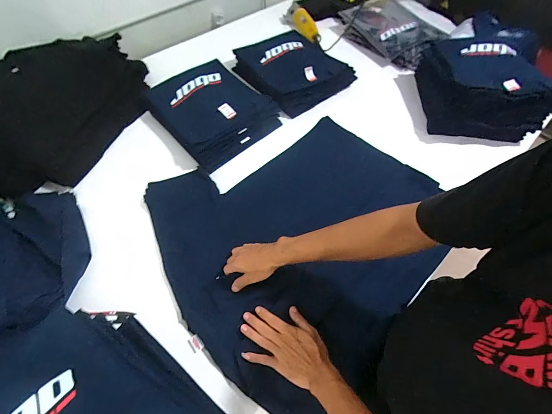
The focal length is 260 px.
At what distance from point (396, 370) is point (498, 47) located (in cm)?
99.1

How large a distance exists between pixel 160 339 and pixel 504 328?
567mm

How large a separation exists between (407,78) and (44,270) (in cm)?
125.5

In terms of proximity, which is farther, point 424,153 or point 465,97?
point 424,153

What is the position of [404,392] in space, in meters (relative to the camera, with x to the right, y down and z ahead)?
(0.257, 0.372, 0.528)

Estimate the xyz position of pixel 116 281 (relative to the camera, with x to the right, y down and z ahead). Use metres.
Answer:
(-0.363, 0.169, 0.601)

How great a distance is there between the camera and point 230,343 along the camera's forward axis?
523mm

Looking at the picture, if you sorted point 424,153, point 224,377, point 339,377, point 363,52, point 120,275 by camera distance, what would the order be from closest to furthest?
point 339,377
point 224,377
point 120,275
point 363,52
point 424,153

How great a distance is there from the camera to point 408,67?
39.66 inches

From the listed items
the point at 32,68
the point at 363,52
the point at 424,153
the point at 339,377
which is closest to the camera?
the point at 339,377

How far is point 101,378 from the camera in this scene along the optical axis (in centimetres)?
43.0

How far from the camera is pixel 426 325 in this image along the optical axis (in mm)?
550

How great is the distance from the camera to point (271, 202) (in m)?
0.757

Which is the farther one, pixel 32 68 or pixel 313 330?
pixel 32 68

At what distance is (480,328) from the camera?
51.5 centimetres

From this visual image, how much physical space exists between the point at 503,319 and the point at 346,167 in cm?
49.7

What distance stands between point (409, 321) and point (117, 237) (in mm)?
710

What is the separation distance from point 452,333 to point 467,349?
0.034 m

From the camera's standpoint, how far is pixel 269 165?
779 mm

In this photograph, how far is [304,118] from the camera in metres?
0.913

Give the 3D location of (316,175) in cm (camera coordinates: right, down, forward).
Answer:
(12.2, -9.4, 79.8)

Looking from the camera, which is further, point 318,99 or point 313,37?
point 313,37

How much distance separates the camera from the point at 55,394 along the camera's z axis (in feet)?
1.276
